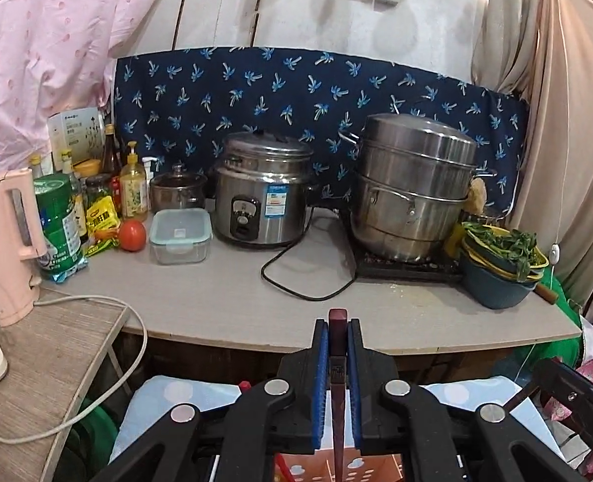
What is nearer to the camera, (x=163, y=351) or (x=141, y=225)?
(x=163, y=351)

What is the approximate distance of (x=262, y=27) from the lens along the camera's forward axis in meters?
0.846

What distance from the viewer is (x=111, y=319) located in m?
0.434

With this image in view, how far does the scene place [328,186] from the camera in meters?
1.017

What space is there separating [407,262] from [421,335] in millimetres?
205

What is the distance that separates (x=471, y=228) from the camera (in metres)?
0.648

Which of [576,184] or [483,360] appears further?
[576,184]

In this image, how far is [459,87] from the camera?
81.4 cm

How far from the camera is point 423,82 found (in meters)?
0.816

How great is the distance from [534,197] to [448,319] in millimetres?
639

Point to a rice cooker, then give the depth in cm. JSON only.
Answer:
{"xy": [262, 193], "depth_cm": 68.2}

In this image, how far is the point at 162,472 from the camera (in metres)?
0.048

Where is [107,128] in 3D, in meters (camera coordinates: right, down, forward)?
(-0.562, -0.322, 0.728)

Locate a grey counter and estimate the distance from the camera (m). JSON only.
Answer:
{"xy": [247, 293], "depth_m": 0.597}

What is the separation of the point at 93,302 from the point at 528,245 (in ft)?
2.879

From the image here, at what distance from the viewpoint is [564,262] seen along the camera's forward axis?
921mm

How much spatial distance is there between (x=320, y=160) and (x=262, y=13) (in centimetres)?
56.3

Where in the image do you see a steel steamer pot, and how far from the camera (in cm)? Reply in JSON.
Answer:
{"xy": [411, 184], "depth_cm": 59.4}

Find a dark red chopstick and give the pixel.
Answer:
(337, 428)

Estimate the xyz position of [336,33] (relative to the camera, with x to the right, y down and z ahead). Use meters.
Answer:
(0.111, -0.700, 0.857)

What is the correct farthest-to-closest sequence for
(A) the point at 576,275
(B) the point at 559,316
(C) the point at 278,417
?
(A) the point at 576,275
(B) the point at 559,316
(C) the point at 278,417
